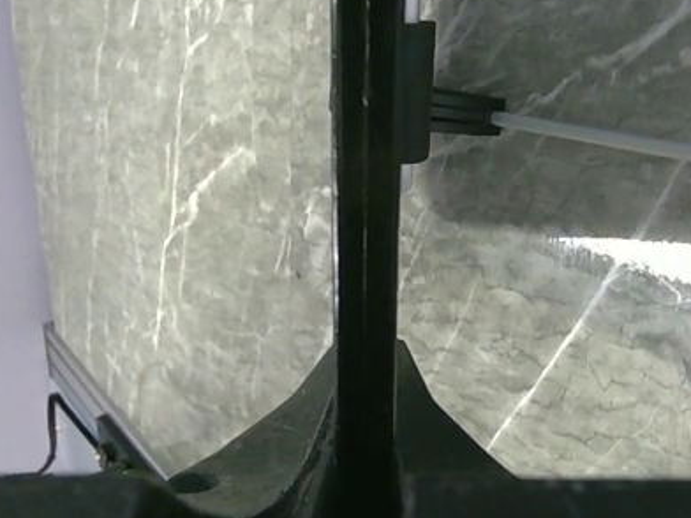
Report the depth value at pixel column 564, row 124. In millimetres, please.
approx. 219 mm
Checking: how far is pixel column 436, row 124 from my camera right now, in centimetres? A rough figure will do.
approx. 25 cm
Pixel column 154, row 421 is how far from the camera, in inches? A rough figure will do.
approx. 24 in
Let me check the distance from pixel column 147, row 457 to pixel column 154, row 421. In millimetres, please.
approx. 53 mm
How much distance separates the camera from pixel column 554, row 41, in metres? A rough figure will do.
approx. 0.22 m
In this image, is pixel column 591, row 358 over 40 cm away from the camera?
nope
